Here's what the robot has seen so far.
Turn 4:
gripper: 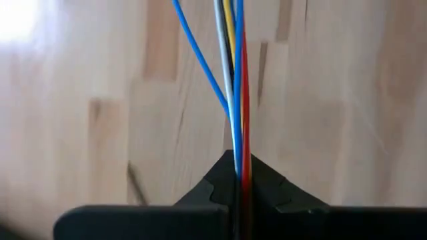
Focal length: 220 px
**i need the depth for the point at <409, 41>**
13.8 centimetres

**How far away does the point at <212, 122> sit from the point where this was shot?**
17.0 centimetres

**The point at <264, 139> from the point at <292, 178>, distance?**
3.7 centimetres

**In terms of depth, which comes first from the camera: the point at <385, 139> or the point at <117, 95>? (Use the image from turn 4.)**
the point at <385, 139>

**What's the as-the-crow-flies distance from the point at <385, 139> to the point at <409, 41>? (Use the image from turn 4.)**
6.5 centimetres

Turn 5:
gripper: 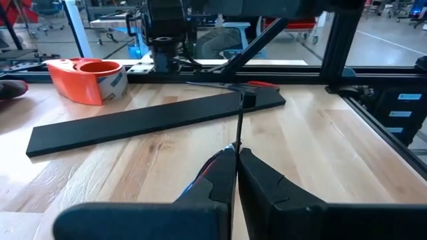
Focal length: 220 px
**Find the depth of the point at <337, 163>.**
26.5 centimetres

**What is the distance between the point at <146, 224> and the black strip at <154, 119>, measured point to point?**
30.6 centimetres

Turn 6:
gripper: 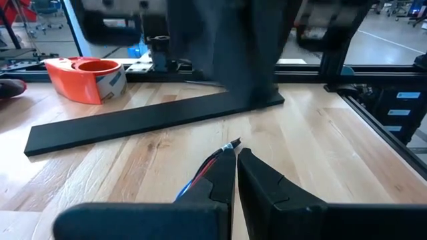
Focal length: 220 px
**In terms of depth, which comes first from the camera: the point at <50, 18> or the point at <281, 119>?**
the point at <281, 119>

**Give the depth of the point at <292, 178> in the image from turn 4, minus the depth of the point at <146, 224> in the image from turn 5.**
12.8 centimetres

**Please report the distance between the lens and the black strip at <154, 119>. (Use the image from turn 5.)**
33.0 centimetres

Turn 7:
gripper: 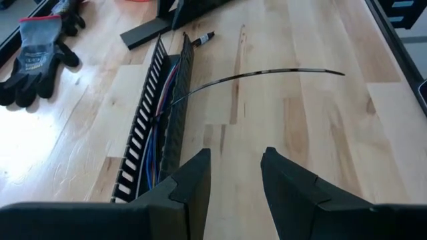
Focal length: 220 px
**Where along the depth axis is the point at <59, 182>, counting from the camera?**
27.6 centimetres

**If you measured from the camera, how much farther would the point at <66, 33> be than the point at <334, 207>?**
41.9 centimetres

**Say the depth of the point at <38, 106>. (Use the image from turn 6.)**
39.6 centimetres

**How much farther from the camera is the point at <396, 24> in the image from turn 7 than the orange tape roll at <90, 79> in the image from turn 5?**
23.4 centimetres

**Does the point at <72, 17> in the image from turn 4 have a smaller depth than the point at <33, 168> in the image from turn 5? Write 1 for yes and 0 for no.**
1

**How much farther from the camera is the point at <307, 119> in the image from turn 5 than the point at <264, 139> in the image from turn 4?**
18.7 centimetres

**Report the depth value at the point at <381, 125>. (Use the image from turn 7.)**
26.2 centimetres

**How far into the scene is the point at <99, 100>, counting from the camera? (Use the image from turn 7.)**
34.9 centimetres

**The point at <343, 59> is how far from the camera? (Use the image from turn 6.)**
42.8 centimetres

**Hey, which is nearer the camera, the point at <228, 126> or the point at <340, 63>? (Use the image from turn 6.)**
the point at <228, 126>

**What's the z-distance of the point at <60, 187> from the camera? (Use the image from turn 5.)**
23.6 centimetres

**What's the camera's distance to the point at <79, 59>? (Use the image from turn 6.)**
42.9 centimetres

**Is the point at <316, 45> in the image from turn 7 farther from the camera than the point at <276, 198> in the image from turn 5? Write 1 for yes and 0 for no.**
1

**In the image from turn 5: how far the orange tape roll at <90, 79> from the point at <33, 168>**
17.6 centimetres

